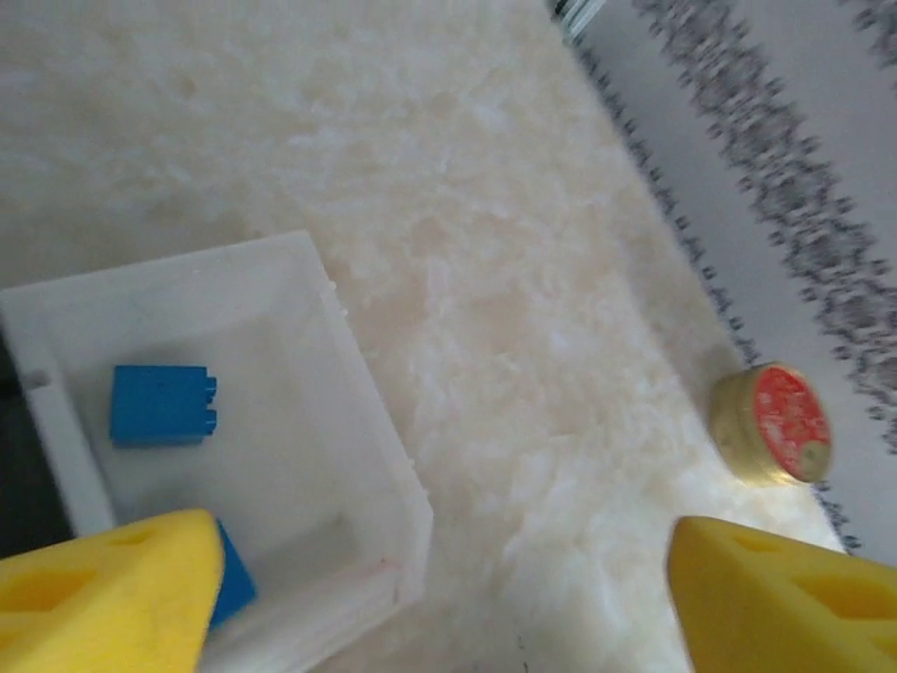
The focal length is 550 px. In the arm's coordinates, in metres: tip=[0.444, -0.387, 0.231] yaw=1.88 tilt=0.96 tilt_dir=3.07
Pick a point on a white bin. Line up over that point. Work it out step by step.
White bin: at (303, 470)
Going straight down, the gripper lands at: (248, 561)
Gap right in the picture: about 0.028 m
Gap up in the picture: about 0.047 m
Picture right, in the arm's axes = (cos(yaw), sin(yaw)) = (cos(1.88), sin(1.88)) = (-0.304, 0.953)
Picture up, in the arm's axes = (-sin(yaw), cos(yaw)) = (-0.953, -0.304)
Move = gap right * picture right + gap up * picture up = 0.028 * (-0.304, 0.953) + 0.047 * (-0.953, -0.304) = (-0.053, 0.012) m
Goal = tip + move = (0.444, -0.387) + (-0.053, 0.012) = (0.391, -0.375) m
Distance to move = sqrt((-0.053)^2 + 0.012^2) = 0.054 m
Lined up before moving (within 0.02 m)? 0.054 >= 0.02, so no
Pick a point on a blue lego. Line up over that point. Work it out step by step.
Blue lego: at (160, 403)
Going straight down, the gripper lands at: (248, 561)
Gap right in the picture: about -0.047 m
Gap up in the picture: about 0.066 m
Picture right, in the arm's axes = (cos(yaw), sin(yaw)) = (cos(1.88), sin(1.88)) = (-0.304, 0.953)
Picture up, in the arm's axes = (-sin(yaw), cos(yaw)) = (-0.953, -0.304)
Move = gap right * picture right + gap up * picture up = -0.047 * (-0.304, 0.953) + 0.066 * (-0.953, -0.304) = (-0.049, -0.065) m
Goal = tip + move = (0.444, -0.387) + (-0.049, -0.065) = (0.395, -0.452) m
Distance to move = sqrt((-0.049)^2 + (-0.065)^2) = 0.081 m
Lined up before moving (within 0.02 m)? 0.081 >= 0.02, so no
